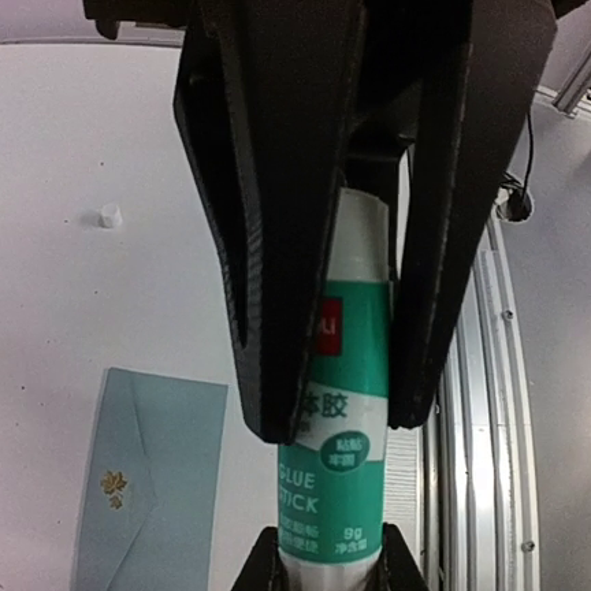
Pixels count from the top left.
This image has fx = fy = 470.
Suppose a robot must pull the envelope, not push it, so it ends up further off-centre in the image. Which side of the envelope should the gripper hold, right or left? left
Reading the picture downward from its upper edge, which comes last, the tiny white cap at [111, 215] or the envelope? the envelope
If a gradient fades the image to black at its bottom edge, which of the envelope or the tiny white cap at [111, 215] would be dimmed more? the envelope
